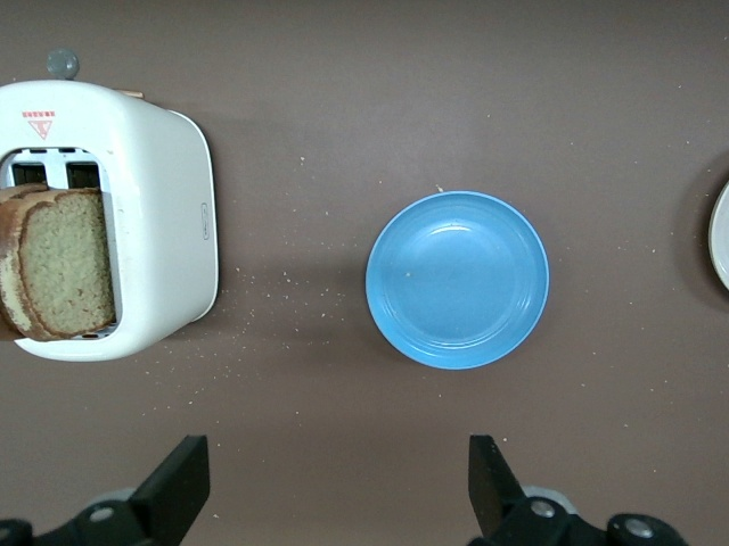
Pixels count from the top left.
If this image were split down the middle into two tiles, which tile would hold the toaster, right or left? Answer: Left.
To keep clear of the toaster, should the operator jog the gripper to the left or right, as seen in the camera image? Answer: Right.
